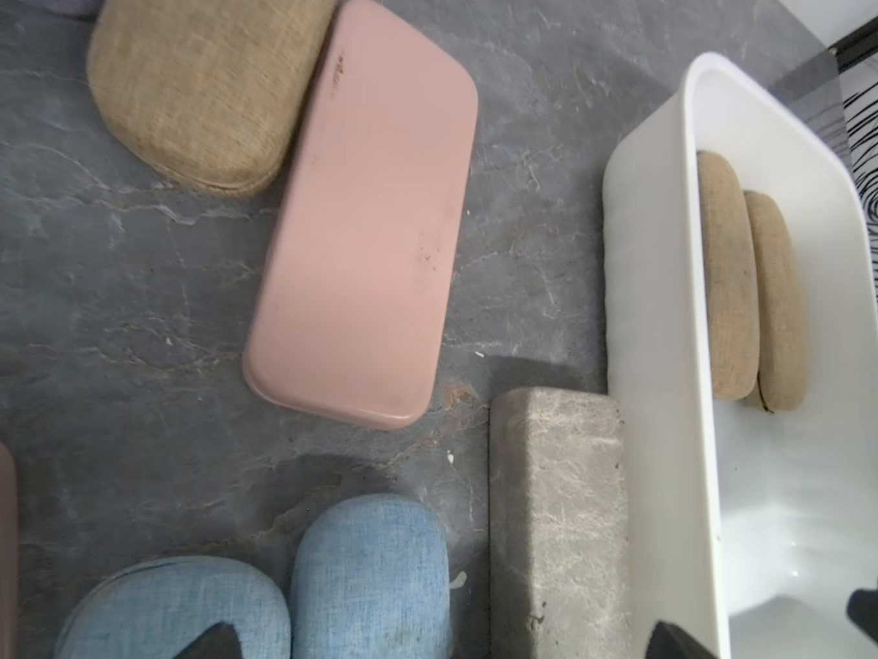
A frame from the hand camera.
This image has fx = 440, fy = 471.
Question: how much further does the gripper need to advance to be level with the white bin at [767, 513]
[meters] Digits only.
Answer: 0.209

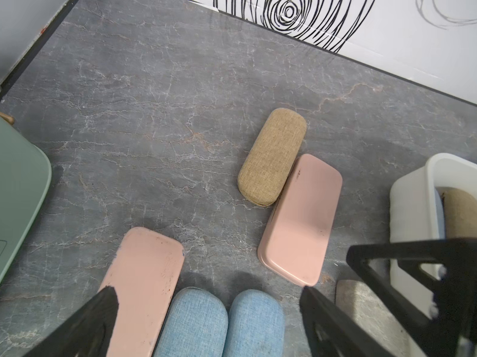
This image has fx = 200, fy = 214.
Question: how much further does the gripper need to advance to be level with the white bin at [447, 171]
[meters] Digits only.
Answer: 0.203

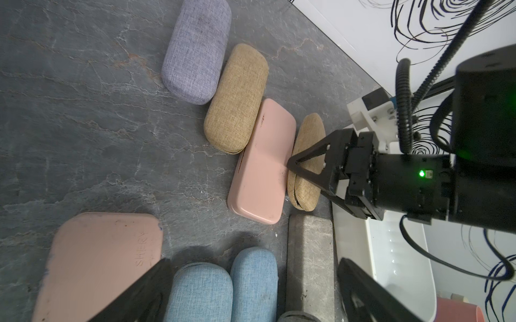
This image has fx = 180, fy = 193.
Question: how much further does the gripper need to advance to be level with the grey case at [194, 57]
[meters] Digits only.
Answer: 0.165

